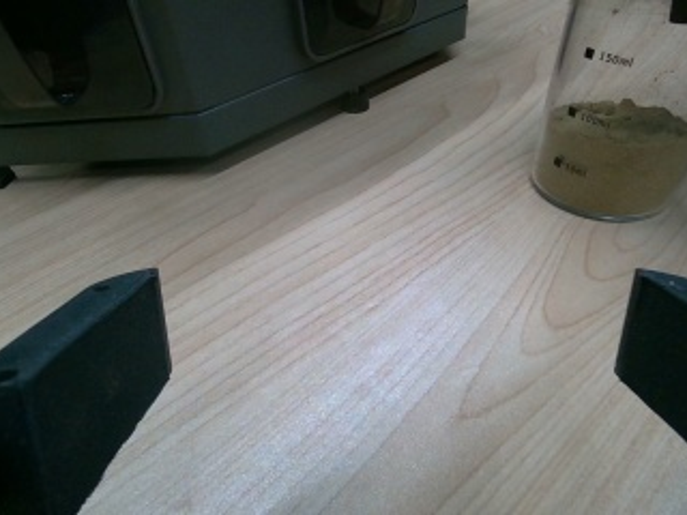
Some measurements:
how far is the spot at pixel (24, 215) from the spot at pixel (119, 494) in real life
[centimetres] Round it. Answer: approximately 10 cm
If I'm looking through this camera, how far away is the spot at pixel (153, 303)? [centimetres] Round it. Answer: approximately 5 cm
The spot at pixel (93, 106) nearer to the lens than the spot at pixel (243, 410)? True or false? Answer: false
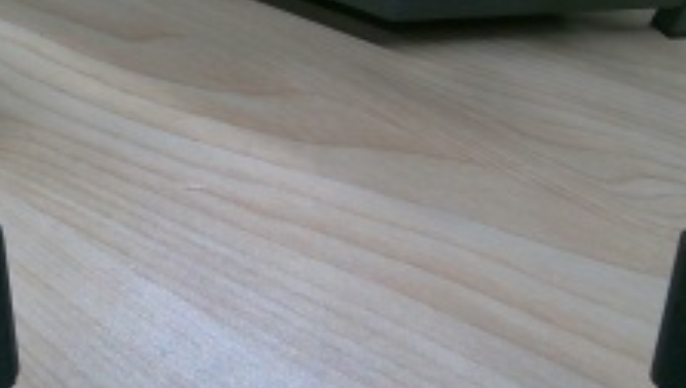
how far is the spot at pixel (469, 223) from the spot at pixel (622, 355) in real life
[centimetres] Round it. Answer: approximately 5 cm
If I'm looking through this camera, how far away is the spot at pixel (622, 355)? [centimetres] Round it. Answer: approximately 17 cm
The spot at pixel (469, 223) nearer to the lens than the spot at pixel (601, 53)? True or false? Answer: true
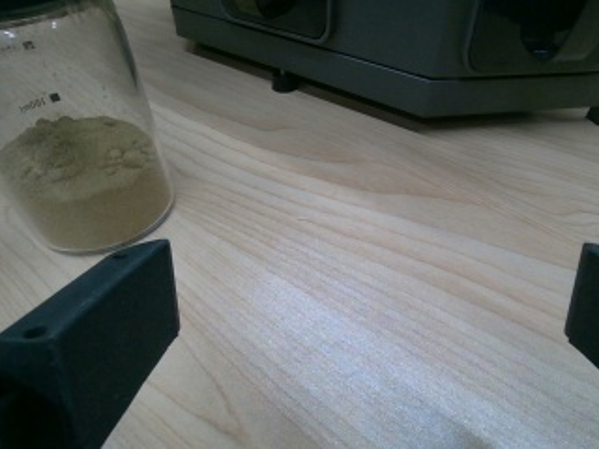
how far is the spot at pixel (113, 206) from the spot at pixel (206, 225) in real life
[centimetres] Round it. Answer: approximately 4 cm
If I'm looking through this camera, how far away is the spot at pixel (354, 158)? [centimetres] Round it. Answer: approximately 24 cm
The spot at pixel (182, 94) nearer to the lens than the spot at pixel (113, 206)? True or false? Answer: false
